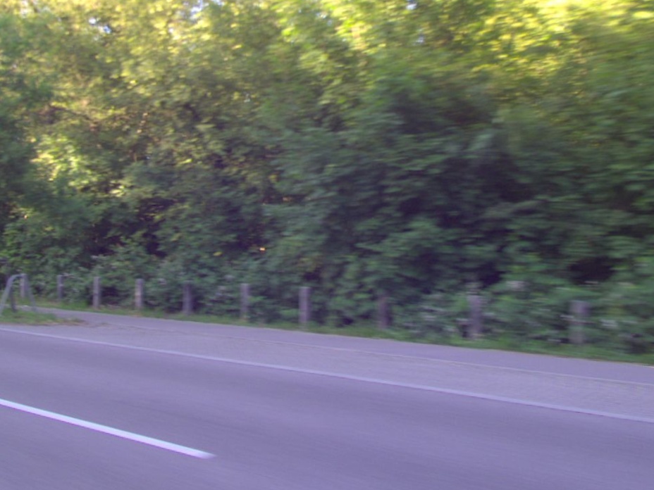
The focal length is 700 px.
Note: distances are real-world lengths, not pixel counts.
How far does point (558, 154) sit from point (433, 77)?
230 centimetres

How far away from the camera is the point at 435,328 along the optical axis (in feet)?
39.7

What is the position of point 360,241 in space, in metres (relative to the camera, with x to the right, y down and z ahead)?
(0.59, -0.07, 13.38)

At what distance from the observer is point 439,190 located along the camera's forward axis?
12.5m

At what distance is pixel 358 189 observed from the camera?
41.6ft

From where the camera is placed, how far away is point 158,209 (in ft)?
67.2

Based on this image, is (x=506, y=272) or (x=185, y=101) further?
(x=185, y=101)

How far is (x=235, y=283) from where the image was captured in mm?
14738

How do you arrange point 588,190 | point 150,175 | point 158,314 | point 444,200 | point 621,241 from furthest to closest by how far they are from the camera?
point 150,175, point 158,314, point 588,190, point 444,200, point 621,241

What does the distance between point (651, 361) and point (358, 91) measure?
7.18 metres

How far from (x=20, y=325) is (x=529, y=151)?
933 cm

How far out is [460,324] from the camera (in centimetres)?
1181

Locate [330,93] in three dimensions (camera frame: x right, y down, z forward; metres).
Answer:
(0.04, -3.31, 16.00)

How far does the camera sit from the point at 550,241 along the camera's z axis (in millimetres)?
12277

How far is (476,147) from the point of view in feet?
37.7

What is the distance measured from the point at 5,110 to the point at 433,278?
8.52 metres

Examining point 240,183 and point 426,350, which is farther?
point 240,183

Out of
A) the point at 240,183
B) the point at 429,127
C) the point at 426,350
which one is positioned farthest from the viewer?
the point at 240,183

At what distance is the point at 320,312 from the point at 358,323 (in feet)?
3.11

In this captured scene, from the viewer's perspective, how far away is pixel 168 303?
16.1 metres

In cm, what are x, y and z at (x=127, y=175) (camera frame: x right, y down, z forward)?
(-538, -182, 1842)

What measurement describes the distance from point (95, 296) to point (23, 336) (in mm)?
6190

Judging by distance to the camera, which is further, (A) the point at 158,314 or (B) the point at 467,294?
(A) the point at 158,314
